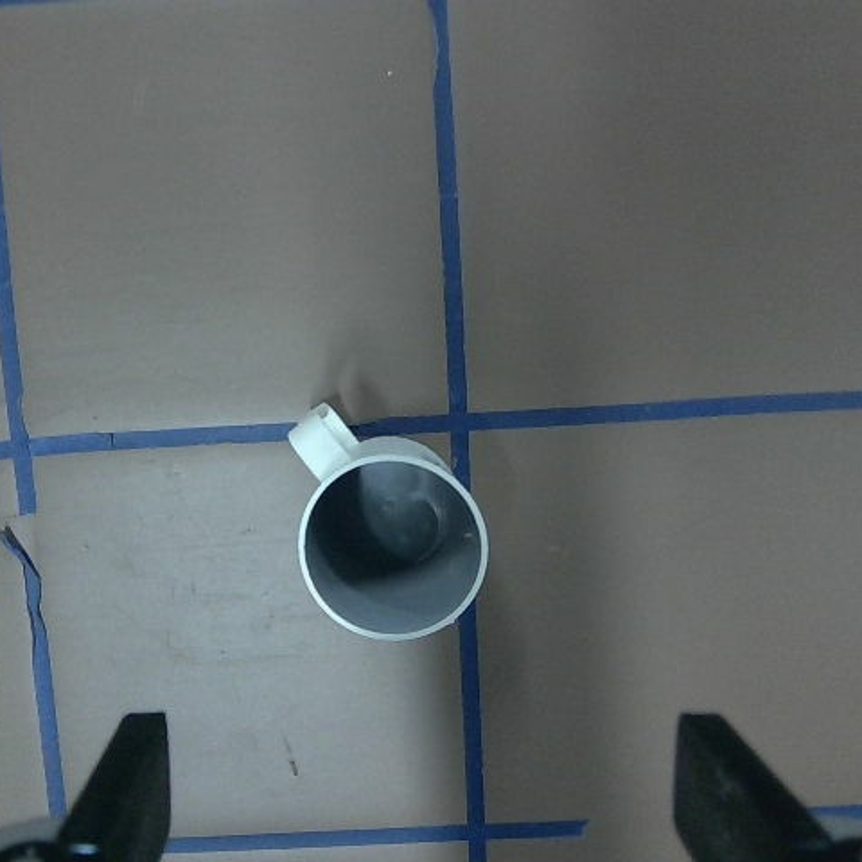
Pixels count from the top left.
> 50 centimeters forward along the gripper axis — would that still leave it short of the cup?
no
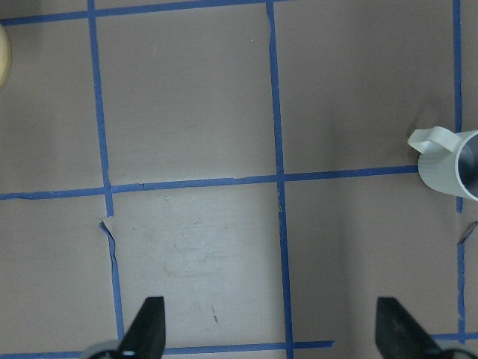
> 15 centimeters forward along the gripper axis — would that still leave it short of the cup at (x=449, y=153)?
yes
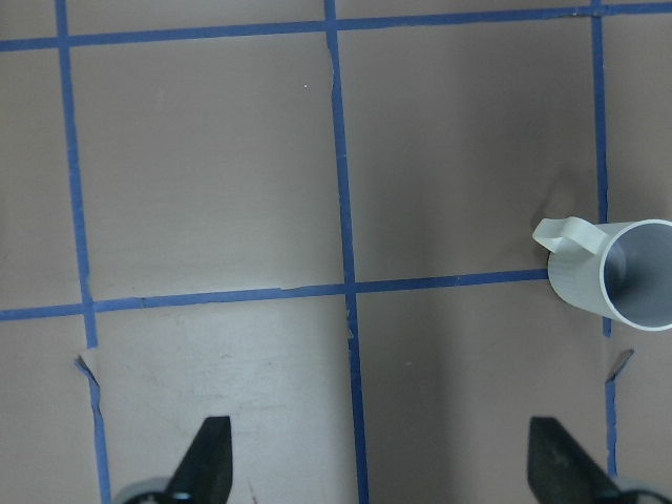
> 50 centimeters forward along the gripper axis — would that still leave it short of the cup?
no
